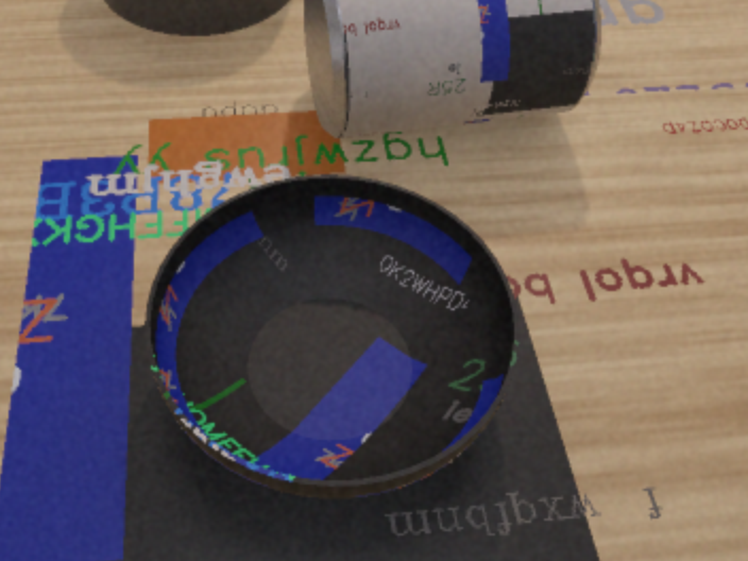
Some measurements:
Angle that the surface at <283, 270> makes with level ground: 30 deg
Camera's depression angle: 53 deg
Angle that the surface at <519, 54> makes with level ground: 65 deg
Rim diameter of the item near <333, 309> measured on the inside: 116 millimetres
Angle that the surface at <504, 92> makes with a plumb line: 2 deg
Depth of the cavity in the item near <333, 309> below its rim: 34 millimetres
